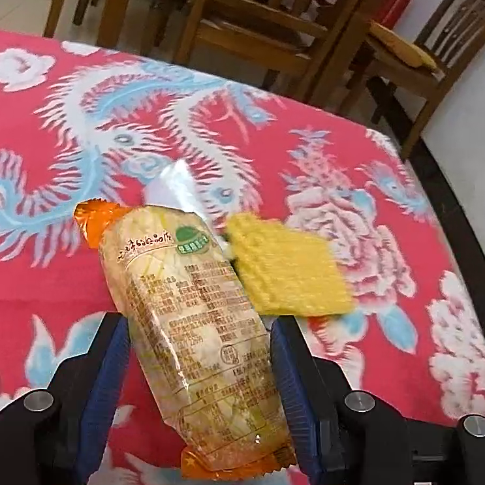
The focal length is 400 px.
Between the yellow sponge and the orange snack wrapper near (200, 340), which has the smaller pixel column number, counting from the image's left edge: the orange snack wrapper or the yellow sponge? The orange snack wrapper.
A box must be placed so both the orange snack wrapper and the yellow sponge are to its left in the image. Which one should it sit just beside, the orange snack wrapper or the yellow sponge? The yellow sponge.
